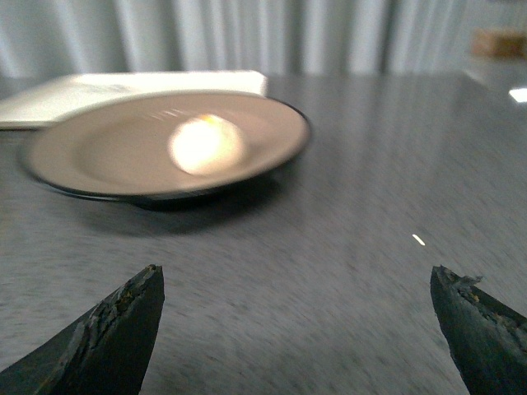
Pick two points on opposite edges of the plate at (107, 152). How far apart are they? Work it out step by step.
True size ≈ 20.2 cm
Edges: (22, 161), (309, 133)
Size in pixels = sqrt((309 - 22)^2 + (161 - 133)^2) = 288 px
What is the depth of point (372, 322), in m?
0.168
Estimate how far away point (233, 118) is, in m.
0.337
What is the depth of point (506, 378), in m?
0.072
